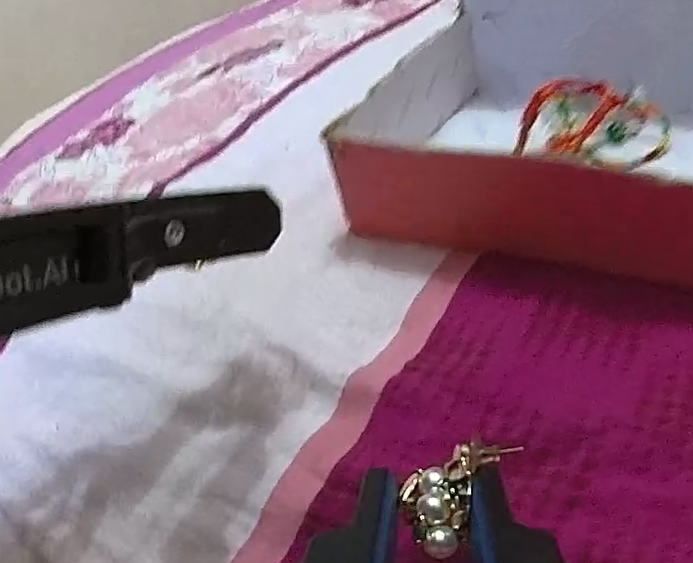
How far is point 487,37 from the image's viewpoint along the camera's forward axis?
30.8 centimetres

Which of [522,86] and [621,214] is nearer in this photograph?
[621,214]

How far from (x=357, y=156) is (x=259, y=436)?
0.355ft

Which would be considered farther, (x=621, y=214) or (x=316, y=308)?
(x=316, y=308)

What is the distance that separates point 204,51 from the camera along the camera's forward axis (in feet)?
2.056

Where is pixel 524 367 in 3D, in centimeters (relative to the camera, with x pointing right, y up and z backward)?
(5.3, -2.5, -16.1)

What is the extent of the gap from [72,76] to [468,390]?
1.751m

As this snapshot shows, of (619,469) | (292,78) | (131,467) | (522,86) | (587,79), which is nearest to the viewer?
(619,469)

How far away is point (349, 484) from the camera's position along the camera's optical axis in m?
0.148

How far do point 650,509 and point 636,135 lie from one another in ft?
0.669

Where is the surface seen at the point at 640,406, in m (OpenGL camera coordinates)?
(0.081, -0.034, -0.138)

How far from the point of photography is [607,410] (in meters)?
0.140

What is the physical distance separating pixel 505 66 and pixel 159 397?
266 millimetres

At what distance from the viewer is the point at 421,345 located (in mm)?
180

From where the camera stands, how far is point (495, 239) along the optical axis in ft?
0.658

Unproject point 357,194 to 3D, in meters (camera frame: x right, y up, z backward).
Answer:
(0.004, 0.035, -0.224)

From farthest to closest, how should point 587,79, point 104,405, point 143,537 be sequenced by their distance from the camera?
point 587,79 → point 104,405 → point 143,537

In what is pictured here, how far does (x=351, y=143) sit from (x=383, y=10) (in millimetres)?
413

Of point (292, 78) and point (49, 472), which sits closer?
point (49, 472)

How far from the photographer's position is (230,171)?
1.052 feet

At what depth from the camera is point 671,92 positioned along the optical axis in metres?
0.267

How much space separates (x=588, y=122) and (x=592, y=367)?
0.145 meters

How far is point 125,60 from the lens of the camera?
1.650 meters
